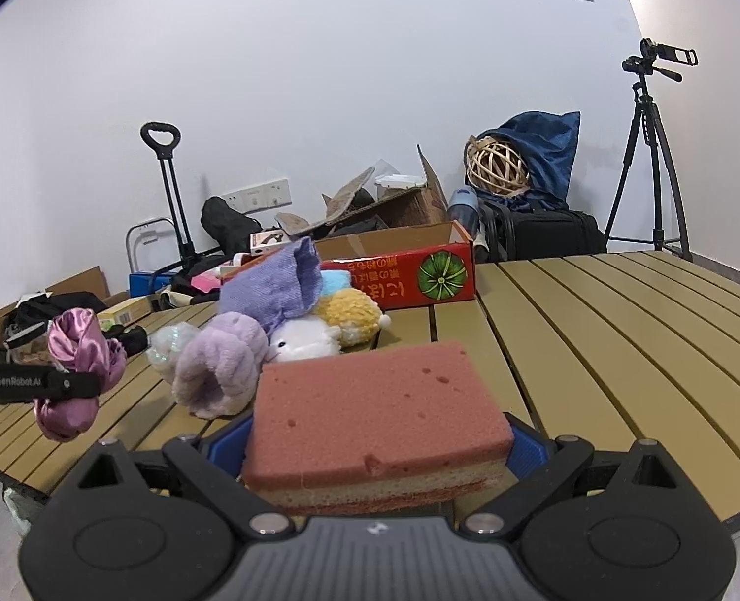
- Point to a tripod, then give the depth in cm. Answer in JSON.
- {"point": [656, 171], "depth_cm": 76.2}
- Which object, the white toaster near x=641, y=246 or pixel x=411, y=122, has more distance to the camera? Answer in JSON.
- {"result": null}
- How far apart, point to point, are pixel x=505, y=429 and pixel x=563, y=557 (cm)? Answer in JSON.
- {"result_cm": 7.4}
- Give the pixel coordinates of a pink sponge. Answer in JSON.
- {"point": [383, 408]}
